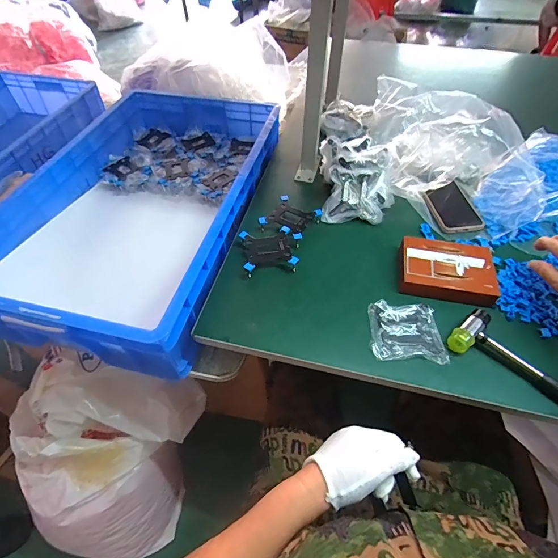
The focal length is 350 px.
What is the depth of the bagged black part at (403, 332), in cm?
50.6
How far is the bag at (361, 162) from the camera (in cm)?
72.8
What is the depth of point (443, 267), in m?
0.543
